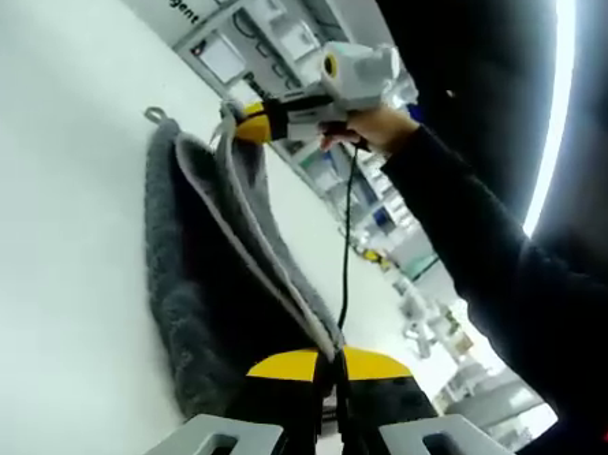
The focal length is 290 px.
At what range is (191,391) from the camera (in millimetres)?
106

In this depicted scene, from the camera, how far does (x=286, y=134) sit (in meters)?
0.316

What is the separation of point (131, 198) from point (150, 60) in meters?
0.487

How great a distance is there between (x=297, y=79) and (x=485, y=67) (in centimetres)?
200.8

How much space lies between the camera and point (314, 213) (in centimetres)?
100.4

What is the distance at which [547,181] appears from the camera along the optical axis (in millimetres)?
2137

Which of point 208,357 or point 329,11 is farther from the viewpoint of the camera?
point 329,11

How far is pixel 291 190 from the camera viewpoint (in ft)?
3.070

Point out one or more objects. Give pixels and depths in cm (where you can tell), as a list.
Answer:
- dark sleeve (487, 275): 28.7 cm
- gray towel (205, 275): 17.9 cm
- black cable (347, 234)

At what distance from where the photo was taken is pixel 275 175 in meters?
0.858

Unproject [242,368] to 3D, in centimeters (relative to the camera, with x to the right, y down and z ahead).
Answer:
(-3.3, 7.3, 13.6)

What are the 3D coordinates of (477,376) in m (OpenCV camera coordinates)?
(2.705, 2.419, 3.563)

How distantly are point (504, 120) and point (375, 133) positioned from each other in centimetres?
328.4

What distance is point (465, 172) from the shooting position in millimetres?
319

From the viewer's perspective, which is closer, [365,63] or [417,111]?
[365,63]

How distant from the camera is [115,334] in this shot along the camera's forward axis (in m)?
0.109

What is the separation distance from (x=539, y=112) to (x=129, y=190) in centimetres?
322.6

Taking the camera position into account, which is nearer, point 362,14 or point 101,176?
point 101,176
